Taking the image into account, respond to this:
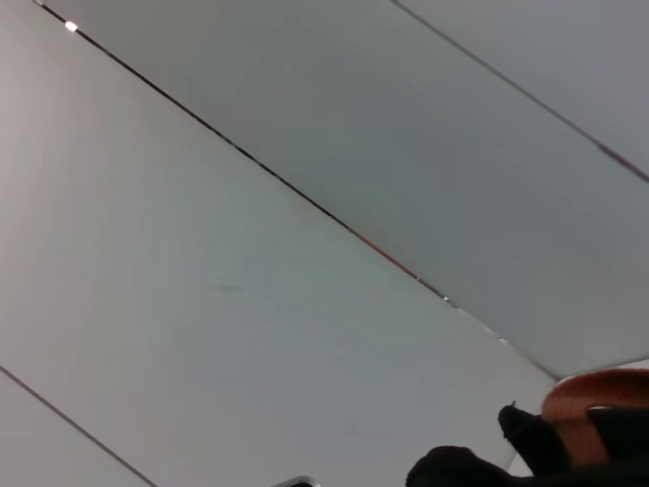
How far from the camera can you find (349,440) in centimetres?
77.4

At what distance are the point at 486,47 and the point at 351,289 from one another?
0.430m

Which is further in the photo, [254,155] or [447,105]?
[254,155]

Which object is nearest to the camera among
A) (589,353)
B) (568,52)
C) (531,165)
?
(568,52)

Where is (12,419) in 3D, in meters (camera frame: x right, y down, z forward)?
(-0.374, 0.205, 0.728)

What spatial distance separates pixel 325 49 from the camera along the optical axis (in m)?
0.587

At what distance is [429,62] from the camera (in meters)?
0.517

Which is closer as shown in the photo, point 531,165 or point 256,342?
point 531,165

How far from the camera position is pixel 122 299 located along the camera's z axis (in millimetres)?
785

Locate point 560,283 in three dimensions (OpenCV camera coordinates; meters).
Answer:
(0.243, 0.041, 0.656)

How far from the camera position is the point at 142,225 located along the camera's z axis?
2.681ft

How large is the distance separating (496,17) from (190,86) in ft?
1.578

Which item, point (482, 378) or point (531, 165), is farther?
point (482, 378)

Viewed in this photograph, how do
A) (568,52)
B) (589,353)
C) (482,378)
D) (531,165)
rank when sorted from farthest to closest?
1. (482,378)
2. (589,353)
3. (531,165)
4. (568,52)

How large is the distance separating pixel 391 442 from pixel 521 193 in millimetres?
375

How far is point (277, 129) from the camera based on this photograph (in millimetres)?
763

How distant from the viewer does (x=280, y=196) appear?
0.857 meters

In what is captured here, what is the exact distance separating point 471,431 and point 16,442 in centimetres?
55.2

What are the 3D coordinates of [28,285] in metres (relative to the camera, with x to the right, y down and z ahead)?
(-0.378, 0.051, 0.775)

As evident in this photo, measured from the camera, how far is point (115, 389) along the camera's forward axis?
752 mm

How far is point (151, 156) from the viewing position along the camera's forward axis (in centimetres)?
84.8

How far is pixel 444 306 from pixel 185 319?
13.70 inches

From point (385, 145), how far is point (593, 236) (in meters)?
0.223
